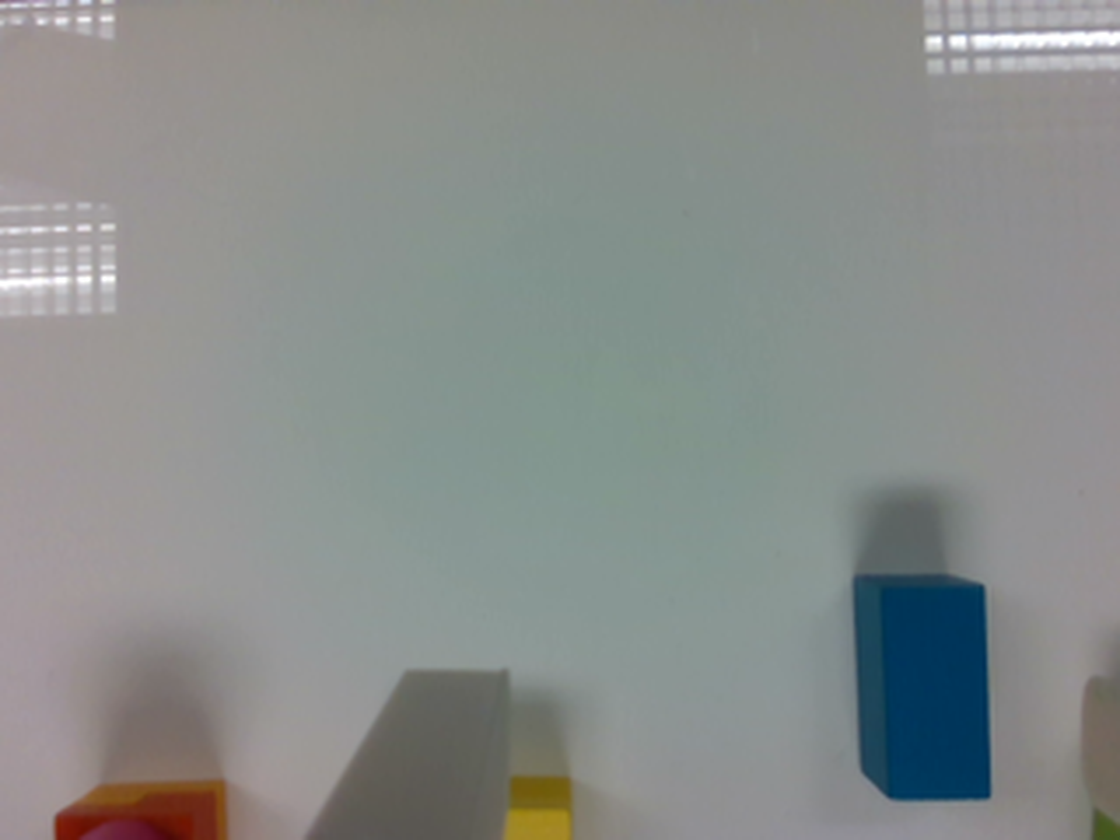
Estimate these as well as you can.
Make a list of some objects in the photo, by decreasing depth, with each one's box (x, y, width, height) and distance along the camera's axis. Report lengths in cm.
1. orange block: [56, 780, 172, 60]; 30.8 cm
2. blue rectangular block: [854, 574, 136, 228]; 30.3 cm

